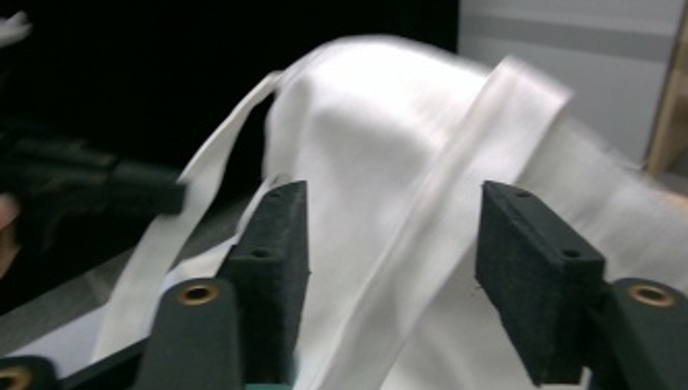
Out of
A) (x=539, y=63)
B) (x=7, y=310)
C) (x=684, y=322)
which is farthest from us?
(x=539, y=63)

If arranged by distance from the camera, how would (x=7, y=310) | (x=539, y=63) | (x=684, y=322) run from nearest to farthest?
1. (x=684, y=322)
2. (x=7, y=310)
3. (x=539, y=63)

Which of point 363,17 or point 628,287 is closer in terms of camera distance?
point 628,287

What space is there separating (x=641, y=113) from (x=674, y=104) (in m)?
0.083

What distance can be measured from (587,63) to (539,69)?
0.499 ft

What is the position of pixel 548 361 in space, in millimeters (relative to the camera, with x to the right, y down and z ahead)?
(35, 28, 76)

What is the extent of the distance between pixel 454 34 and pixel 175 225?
1.332 m

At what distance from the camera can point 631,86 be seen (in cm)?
129.7

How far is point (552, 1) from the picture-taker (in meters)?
1.344

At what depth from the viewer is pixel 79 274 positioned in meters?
1.358

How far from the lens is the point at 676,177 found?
4.702ft

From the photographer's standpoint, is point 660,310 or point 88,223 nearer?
point 660,310

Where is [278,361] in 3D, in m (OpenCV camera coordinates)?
(-0.011, 0.028, 0.077)

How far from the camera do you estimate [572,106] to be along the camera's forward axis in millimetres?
1452

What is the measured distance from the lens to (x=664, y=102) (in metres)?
1.264

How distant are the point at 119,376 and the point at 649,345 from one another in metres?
0.072

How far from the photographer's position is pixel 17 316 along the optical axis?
4.224 ft

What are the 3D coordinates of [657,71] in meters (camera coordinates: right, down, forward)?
(0.884, -0.348, 1.231)

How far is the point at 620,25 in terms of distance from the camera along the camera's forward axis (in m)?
1.242

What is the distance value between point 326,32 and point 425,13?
32.8 cm

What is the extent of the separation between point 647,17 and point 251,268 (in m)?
1.481

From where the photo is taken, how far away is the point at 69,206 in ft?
0.798

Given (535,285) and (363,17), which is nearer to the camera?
(535,285)
